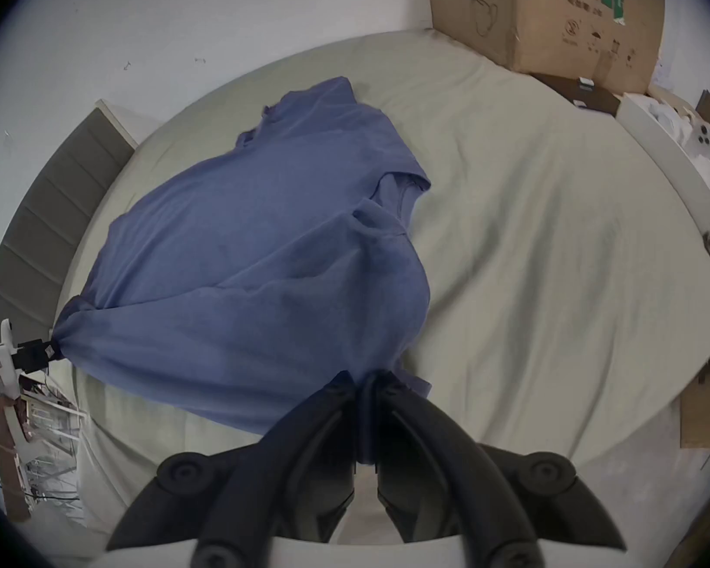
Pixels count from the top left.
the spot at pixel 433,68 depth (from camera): 33.7 centimeters
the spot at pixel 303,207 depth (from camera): 23.7 centimeters
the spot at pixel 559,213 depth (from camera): 17.1 centimeters
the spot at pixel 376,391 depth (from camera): 8.8 centimeters
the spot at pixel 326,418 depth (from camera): 7.1 centimeters
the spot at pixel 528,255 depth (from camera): 16.6 centimeters
